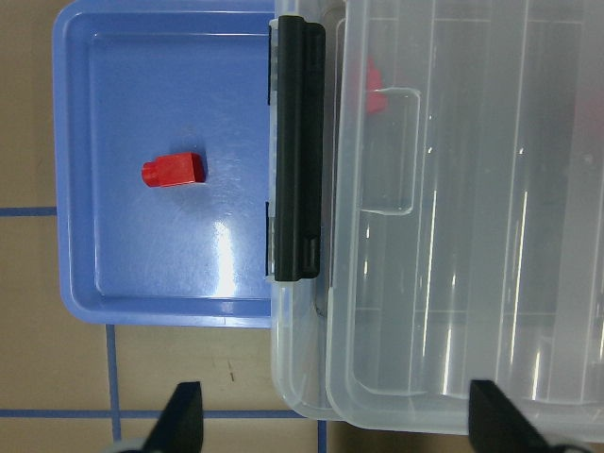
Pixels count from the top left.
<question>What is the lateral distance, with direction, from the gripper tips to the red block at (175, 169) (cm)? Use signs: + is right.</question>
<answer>-14.6</answer>
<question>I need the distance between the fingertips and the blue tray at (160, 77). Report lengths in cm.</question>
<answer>41.2</answer>
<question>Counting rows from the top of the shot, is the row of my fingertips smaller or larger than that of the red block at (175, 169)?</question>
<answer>larger</answer>
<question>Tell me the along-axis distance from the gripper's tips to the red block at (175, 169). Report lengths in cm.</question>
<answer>30.1</answer>
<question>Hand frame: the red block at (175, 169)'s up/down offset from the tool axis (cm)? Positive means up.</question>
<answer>8.7</answer>
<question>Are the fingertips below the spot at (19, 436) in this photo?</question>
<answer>no</answer>
